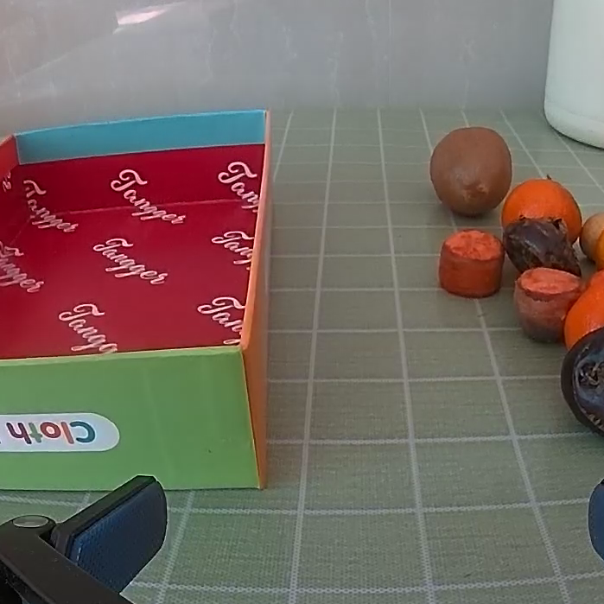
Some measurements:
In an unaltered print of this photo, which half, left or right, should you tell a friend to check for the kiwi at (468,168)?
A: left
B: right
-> B
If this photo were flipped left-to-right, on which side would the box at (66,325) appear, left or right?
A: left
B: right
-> B
